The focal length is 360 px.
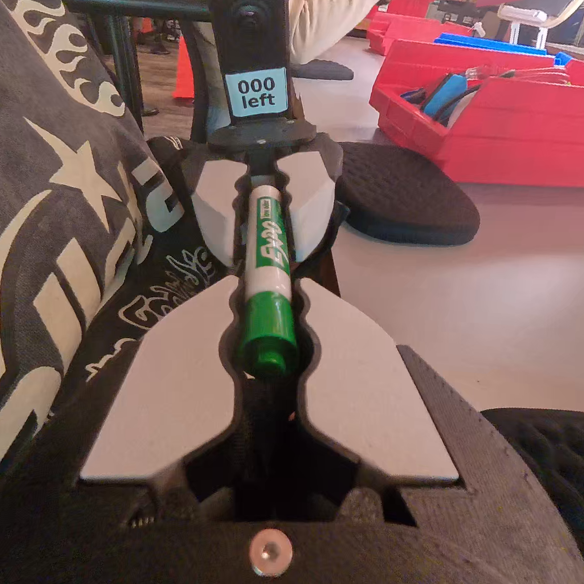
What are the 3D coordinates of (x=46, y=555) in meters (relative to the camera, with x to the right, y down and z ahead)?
(-0.036, 0.039, 0.049)

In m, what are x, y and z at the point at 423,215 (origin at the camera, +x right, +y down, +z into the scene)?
(0.106, -0.062, 0.305)

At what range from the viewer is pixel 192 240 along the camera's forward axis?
27.3cm

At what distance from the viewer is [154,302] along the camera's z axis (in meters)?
0.21

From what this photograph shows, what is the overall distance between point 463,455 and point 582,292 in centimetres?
28.5

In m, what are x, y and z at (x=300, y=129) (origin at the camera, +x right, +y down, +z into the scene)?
(0.004, -0.106, 0.241)

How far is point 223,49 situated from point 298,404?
0.745 ft

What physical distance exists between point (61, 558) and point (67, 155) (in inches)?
7.15

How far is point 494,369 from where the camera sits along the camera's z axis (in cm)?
21.0

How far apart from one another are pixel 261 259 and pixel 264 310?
3.0 cm

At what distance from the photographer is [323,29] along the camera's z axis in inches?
32.01

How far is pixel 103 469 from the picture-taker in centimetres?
6.1

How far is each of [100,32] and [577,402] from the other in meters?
1.10

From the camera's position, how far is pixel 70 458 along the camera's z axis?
62mm

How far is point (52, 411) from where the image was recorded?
0.482 ft

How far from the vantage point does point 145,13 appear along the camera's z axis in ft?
1.41

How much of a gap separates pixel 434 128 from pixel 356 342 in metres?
0.36

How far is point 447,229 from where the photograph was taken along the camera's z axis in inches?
11.82
